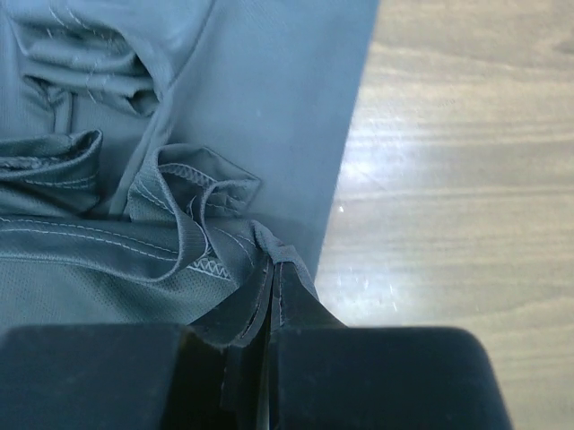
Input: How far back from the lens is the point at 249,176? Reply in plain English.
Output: The z-distance from the camera to the point at 249,176 is 17.1 centimetres.
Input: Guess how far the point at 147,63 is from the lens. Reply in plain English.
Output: Seen from the camera, the point at 147,63 lies at a depth of 15.5 centimetres.
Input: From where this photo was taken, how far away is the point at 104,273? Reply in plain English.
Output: The camera is separated from the point at 104,273 by 15.8 centimetres.
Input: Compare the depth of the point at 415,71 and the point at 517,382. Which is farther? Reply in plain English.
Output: Of the two, the point at 415,71 and the point at 517,382, the farther is the point at 517,382.
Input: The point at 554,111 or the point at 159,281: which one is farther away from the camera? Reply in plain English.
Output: Checking the point at 554,111 against the point at 159,281, the farther from the camera turns out to be the point at 554,111.
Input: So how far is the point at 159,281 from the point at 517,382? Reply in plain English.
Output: Between the point at 159,281 and the point at 517,382, the distance is 21.0 centimetres.
